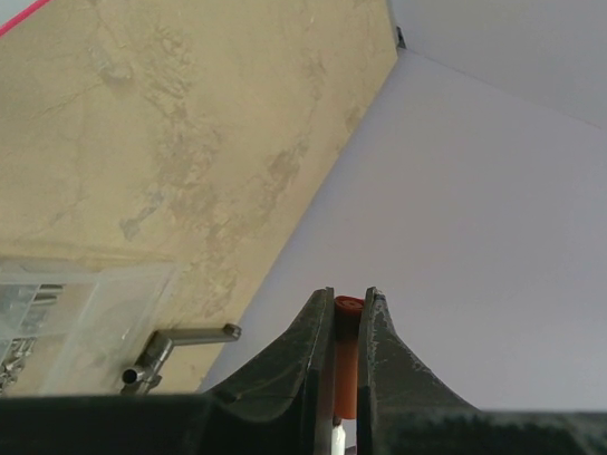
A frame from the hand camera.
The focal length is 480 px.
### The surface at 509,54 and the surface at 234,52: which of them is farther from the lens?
the surface at 509,54

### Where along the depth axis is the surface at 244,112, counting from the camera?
~56.3 centimetres

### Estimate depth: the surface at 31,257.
~42.6 centimetres

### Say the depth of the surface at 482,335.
~71.8 centimetres

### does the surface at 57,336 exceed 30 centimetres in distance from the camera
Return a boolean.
true

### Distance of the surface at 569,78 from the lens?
~67.0 centimetres

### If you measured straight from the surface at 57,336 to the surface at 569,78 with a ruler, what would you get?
~73.1 centimetres

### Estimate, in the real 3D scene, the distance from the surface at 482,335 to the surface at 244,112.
~48.3 centimetres

